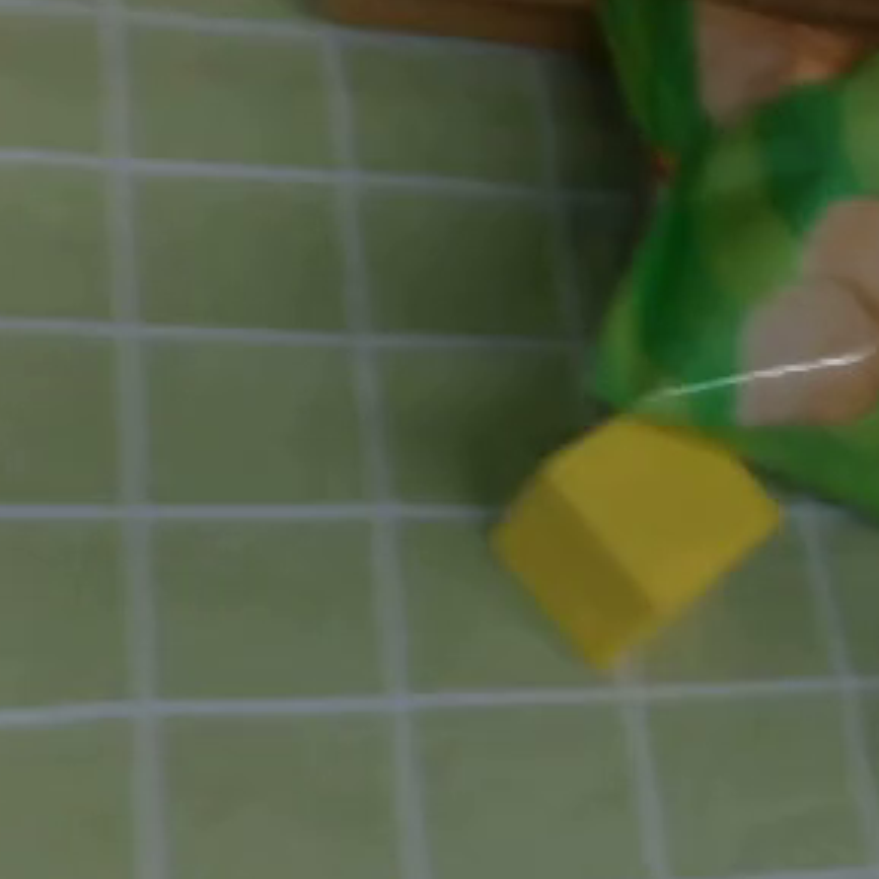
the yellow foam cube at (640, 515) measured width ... 1.8 inches
